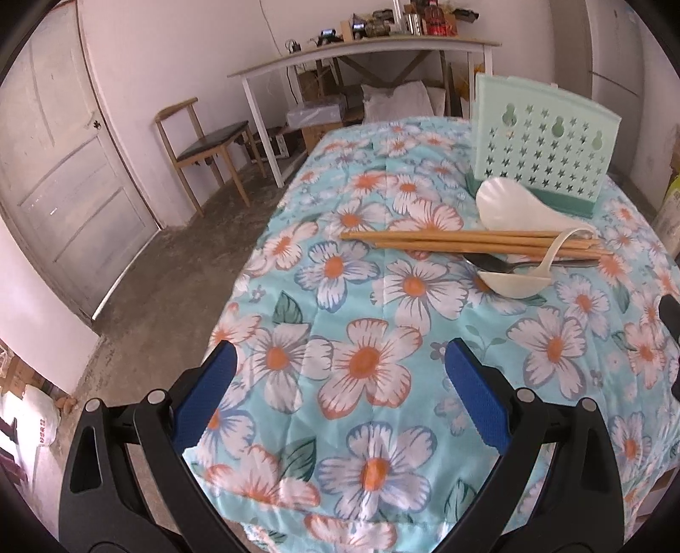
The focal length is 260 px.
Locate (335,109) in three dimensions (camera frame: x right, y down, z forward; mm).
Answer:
(-26, -806, 1141)

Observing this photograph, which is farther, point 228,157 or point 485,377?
point 228,157

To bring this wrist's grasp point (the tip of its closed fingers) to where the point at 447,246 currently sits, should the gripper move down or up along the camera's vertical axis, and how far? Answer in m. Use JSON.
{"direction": "up", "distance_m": 0.054}

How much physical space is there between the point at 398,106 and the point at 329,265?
4.735 feet

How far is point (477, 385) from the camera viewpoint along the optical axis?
0.253 ft

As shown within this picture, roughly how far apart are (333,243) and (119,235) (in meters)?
1.621

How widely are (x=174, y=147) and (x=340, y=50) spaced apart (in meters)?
1.068

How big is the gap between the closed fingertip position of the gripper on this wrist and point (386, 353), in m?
0.043

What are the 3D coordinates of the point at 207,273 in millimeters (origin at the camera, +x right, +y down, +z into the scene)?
(-578, 15, 1028)

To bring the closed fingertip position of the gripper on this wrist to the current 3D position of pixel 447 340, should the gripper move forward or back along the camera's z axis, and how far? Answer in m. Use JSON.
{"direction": "forward", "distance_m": 0.023}

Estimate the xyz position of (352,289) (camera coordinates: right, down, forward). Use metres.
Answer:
(0.009, 0.014, 0.192)

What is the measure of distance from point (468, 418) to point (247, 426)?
13.3 centimetres

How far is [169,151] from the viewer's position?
3.479 ft

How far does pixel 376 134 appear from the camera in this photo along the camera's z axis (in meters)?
0.398

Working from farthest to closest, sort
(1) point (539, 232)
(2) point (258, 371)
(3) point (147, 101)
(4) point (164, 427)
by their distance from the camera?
1. (3) point (147, 101)
2. (1) point (539, 232)
3. (2) point (258, 371)
4. (4) point (164, 427)

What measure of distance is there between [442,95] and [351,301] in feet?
5.217

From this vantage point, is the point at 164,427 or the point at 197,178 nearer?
the point at 164,427

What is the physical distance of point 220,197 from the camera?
1.519 m

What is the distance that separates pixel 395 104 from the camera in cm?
124.9

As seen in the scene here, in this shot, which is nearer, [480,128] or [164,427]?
[164,427]

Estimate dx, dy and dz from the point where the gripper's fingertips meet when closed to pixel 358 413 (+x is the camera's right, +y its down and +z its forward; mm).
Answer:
(10, 49, 5)

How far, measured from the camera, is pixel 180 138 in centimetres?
120.1

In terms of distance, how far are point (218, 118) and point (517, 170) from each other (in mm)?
1860

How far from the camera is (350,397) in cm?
14.3

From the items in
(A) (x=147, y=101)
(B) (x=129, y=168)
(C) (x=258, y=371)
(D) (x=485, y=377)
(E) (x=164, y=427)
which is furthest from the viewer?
(B) (x=129, y=168)

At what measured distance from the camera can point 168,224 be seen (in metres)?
1.401

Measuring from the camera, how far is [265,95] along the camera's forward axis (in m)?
1.807
